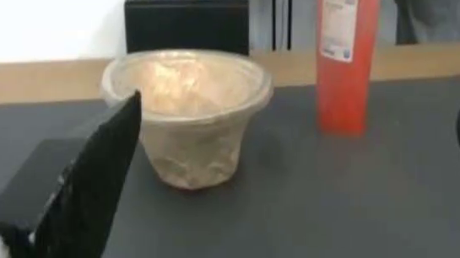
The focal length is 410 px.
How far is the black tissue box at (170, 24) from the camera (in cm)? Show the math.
True size ≈ 19.4 cm
Endpoints: (125, 24), (248, 24)
Size in the image = 248 - 125 = 123 px
Distance from the camera = focal length * true size / size in the image = 410 * 19.4 / 123 = 64.7 cm
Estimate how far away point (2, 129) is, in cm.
46.6
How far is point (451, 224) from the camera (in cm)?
32.1
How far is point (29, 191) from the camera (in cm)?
8.4
